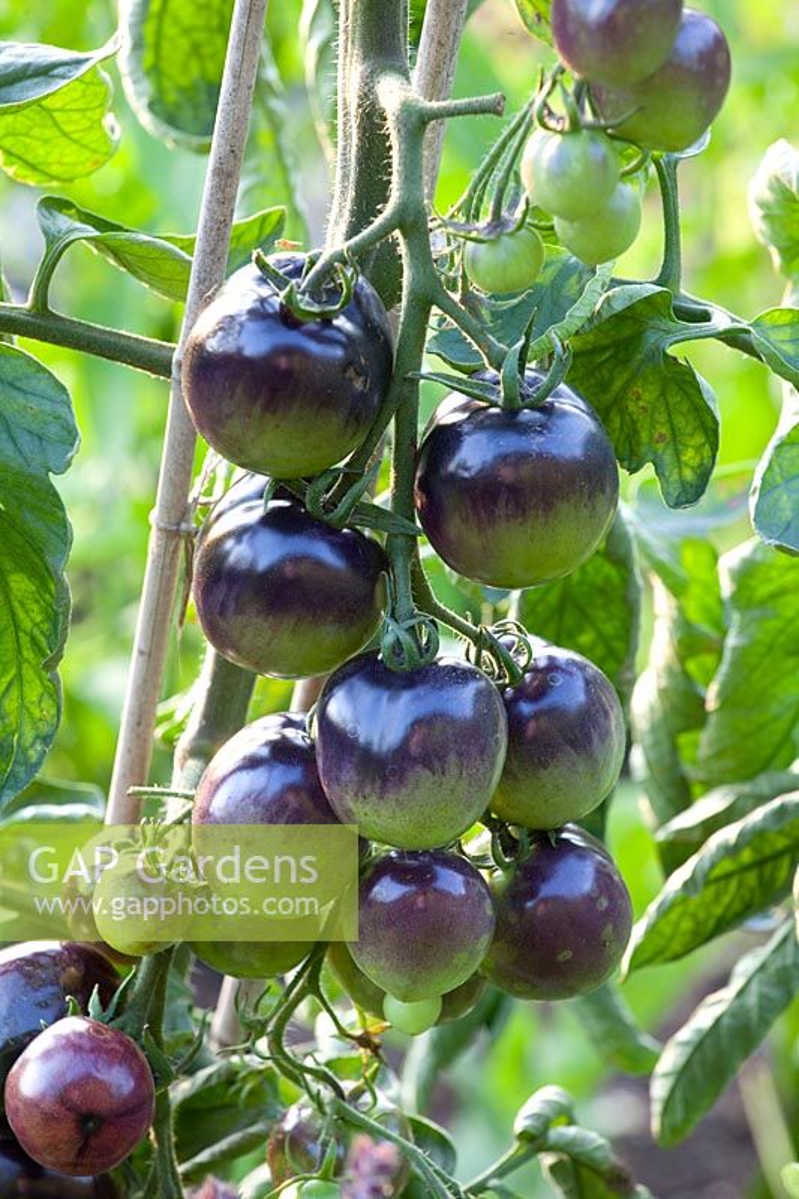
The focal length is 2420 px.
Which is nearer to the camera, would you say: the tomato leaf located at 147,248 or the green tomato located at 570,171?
the green tomato
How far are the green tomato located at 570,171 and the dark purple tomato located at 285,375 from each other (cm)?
7.8cm
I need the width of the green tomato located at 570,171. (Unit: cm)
2.1cm
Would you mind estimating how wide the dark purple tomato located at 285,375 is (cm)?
5.1cm
